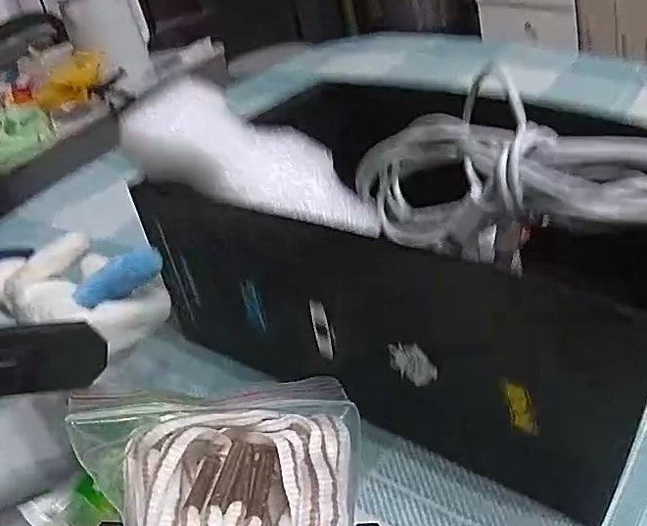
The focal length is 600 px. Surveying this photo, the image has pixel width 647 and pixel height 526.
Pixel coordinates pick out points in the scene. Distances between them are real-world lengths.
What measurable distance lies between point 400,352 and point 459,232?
0.052 m

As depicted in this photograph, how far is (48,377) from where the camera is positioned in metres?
0.143

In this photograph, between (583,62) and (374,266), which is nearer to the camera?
(374,266)

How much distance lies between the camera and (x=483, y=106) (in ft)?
0.762

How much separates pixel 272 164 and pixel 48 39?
1.995 meters

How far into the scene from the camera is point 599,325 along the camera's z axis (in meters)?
0.117

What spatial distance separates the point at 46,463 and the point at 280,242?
0.402ft

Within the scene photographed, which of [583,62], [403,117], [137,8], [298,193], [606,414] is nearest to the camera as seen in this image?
[606,414]

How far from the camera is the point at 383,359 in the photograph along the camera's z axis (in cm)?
17.0

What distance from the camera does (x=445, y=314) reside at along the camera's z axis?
0.145 metres

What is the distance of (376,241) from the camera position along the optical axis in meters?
0.148

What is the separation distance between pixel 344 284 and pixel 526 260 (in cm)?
12.3

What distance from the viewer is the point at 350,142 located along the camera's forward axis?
28.5 centimetres

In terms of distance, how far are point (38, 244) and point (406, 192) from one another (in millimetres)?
234

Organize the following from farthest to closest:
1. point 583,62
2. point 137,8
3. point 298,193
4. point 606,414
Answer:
point 137,8, point 583,62, point 298,193, point 606,414

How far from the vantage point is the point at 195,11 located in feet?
8.557

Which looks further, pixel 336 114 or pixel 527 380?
pixel 336 114

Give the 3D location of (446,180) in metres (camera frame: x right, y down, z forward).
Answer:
(0.055, -0.037, 0.262)

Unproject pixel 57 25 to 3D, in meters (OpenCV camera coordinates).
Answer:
(-0.891, -0.889, 1.877)

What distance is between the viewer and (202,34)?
2.642 m

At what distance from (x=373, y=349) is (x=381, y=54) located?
490 millimetres

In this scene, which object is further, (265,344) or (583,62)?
(583,62)

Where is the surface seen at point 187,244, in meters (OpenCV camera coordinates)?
(-0.046, -0.007, 0.202)
